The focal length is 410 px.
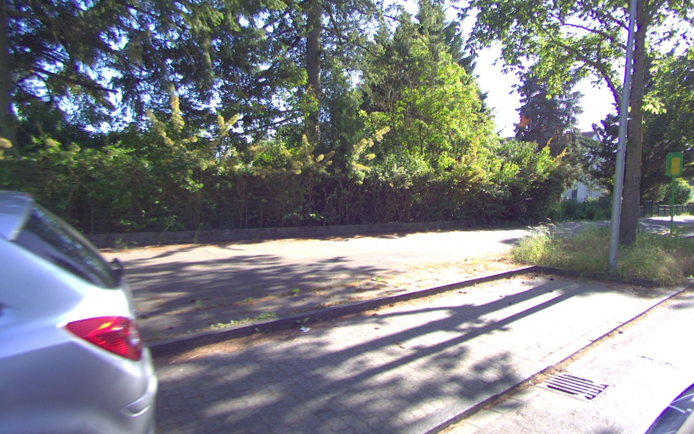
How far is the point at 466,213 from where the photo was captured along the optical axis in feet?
47.9

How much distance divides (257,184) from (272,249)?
233 cm

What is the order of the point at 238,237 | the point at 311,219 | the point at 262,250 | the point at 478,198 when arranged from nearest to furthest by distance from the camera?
1. the point at 262,250
2. the point at 238,237
3. the point at 311,219
4. the point at 478,198

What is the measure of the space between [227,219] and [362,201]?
415cm

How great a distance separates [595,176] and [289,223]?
29.5m

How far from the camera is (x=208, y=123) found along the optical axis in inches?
411

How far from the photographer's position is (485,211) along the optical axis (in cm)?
1523

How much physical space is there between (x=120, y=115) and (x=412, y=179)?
832 cm

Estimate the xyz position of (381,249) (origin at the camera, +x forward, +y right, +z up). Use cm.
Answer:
(852, 72, -65)

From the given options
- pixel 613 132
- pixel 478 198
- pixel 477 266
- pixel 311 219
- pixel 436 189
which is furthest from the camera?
pixel 613 132

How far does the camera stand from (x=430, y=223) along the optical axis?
13428 mm

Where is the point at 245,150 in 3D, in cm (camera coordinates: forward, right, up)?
(934, -233, 148)

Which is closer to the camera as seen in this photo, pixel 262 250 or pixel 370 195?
pixel 262 250

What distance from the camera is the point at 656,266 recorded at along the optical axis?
7495 mm

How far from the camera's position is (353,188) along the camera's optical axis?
12693 millimetres

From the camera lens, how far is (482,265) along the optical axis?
7.34 metres

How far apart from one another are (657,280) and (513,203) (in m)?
9.06

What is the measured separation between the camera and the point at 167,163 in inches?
321

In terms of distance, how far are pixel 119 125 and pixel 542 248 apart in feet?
32.7

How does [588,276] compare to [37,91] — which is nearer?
[588,276]

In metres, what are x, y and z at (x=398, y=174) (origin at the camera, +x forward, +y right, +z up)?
(11.97, 1.52, 1.22)

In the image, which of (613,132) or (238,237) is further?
(613,132)

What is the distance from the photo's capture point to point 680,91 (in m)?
22.8
